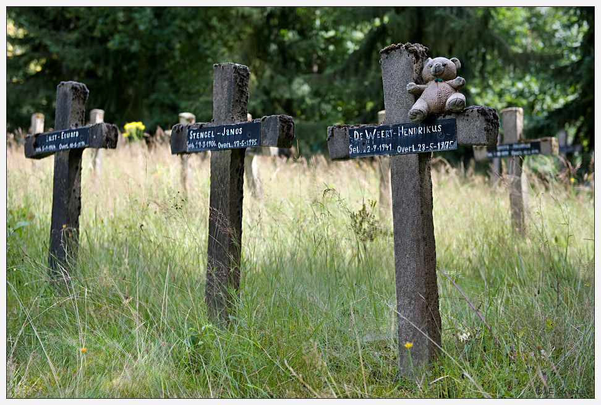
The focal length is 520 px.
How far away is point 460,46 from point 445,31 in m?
0.62

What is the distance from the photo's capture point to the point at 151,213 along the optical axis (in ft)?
18.5

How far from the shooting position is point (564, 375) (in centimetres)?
255

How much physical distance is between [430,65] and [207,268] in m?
1.83

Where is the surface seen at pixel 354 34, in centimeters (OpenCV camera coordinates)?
(179, -554, 1733)

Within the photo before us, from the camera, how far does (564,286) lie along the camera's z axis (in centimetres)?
339

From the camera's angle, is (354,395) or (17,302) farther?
(17,302)

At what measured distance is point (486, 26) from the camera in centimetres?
1015

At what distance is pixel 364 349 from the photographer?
2.72 metres

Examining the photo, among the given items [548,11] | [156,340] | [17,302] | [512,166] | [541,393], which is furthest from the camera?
[548,11]

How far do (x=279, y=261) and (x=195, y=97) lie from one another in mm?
10733

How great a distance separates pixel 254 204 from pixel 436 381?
3515 mm

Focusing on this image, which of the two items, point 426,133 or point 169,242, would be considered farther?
point 169,242

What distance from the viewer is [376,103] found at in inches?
461

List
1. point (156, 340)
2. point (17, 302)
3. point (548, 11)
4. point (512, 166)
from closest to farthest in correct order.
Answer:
point (156, 340)
point (17, 302)
point (512, 166)
point (548, 11)

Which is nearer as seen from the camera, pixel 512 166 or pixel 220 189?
pixel 220 189

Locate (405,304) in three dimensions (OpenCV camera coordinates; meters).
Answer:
(0.54, 0.52, 2.69)

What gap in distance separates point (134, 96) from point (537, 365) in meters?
14.3

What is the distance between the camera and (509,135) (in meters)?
6.34

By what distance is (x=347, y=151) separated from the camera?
3020 millimetres

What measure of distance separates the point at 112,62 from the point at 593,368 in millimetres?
13764

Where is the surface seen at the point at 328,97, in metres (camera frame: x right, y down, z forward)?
(0.79, -2.93, 14.62)

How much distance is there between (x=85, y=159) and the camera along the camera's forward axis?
808cm
